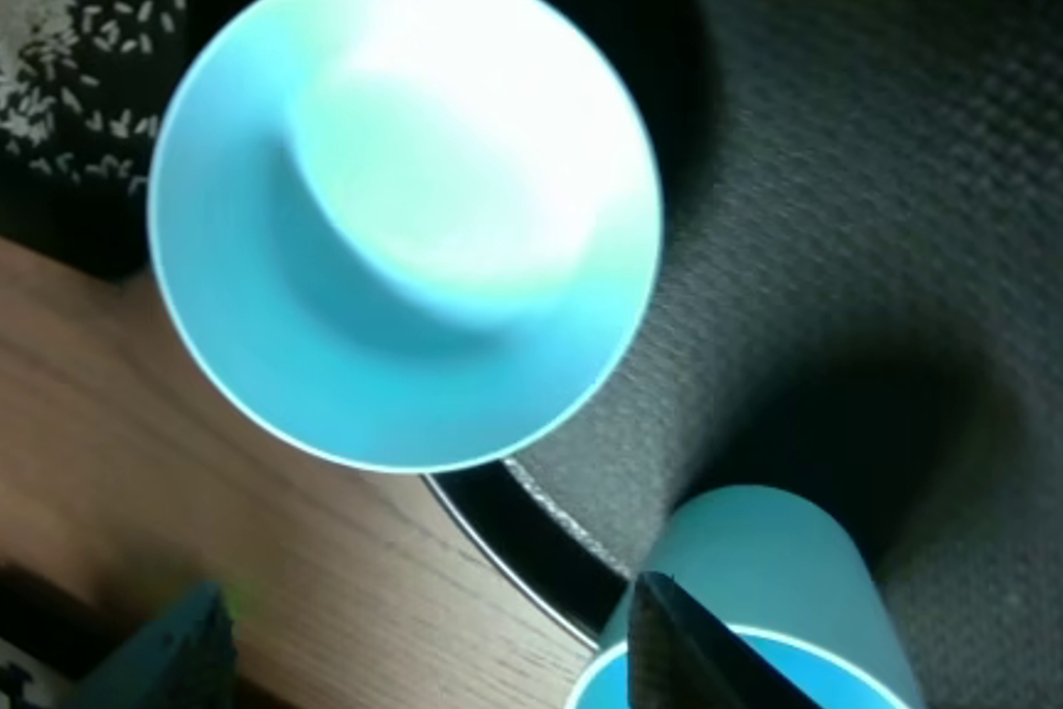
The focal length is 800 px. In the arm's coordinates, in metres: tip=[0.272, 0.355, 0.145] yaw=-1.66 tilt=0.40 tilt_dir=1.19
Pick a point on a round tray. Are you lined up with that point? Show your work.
Round tray: pixel (882, 205)
Spot straight below the gripper: (604, 369)
Gap right in the image ~ 0.057 m
Gap up in the image ~ 0.037 m
Image right, in the arm's axes = (cos(yaw), sin(yaw)) = (cos(-1.66), sin(-1.66)) = (-0.089, -0.996)
Image up, in the arm's axes = (-sin(yaw), cos(yaw)) = (0.996, -0.089)
Move = gap right * image right + gap up * image up = 0.057 * (-0.089, -0.996) + 0.037 * (0.996, -0.089) = (0.032, -0.060) m
Goal = tip + move = (0.272, 0.355) + (0.032, -0.060) = (0.304, 0.295) m
Distance to move = sqrt(0.032**2 + (-0.060)**2) = 0.068 m
Lined up (within 0.02 m)? 0.068 >= 0.02, so no
